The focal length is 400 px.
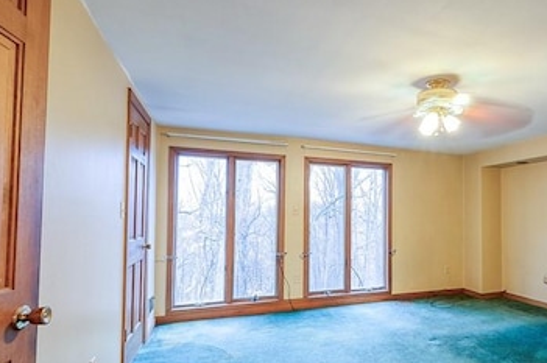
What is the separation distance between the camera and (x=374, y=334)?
157 inches

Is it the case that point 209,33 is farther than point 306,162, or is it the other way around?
point 306,162

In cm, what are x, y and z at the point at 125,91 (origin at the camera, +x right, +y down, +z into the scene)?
(-101, -64, 325)

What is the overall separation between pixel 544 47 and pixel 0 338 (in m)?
2.73

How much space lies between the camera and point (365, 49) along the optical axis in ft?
7.83

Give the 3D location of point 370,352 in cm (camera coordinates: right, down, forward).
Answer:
(89, 156, 346)

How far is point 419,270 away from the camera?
5.64 m

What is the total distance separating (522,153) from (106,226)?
4708 mm

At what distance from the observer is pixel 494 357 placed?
311 centimetres

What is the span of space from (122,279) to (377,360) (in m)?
2.11

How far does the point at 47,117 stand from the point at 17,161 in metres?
0.62

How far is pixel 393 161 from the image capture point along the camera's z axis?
18.6ft

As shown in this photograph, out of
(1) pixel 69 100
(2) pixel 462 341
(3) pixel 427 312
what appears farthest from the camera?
(3) pixel 427 312

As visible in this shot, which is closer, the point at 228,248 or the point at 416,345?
the point at 416,345

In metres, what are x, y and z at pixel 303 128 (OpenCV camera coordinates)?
(0.40, -0.61, 4.77)

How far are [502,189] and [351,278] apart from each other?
8.95 feet

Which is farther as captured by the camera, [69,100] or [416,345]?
[416,345]

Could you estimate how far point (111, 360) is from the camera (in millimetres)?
2896

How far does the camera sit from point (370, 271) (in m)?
5.57

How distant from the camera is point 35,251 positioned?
4.48ft

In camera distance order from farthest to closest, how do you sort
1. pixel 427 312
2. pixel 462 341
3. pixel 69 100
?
pixel 427 312
pixel 462 341
pixel 69 100

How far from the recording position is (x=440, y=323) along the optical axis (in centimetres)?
424

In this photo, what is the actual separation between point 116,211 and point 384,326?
295 cm
